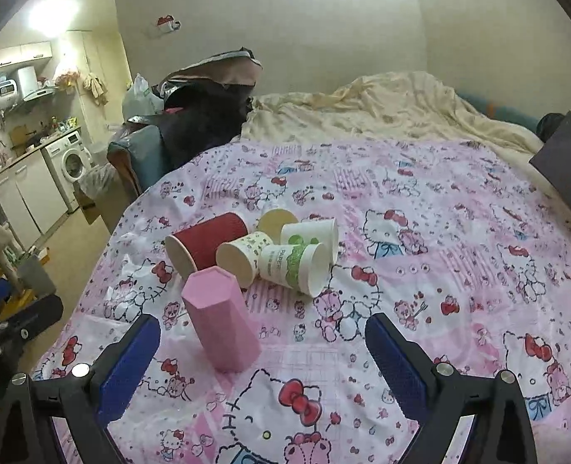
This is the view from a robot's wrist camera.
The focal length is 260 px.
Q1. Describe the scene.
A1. Several cup-like objects in pink, dark red, cream and green-and-white lie together on a bed with a patterned sheet. Two blue-tipped gripper fingers reach in from the lower corners. Behind the bed are a plain wall, a pile of dark fabric and, to the left, an area with a white front-loading washing machine.

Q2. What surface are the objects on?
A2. They are on a bed covered with a printed sheet.

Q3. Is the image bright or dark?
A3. The image is bright and evenly lit.

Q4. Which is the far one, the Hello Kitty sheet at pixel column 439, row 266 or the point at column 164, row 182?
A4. The point at column 164, row 182.

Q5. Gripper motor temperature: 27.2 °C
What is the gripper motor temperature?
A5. 27.2 °C

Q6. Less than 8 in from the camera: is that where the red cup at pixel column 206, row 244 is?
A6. No.

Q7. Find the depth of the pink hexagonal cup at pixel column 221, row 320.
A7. 8.4 in.

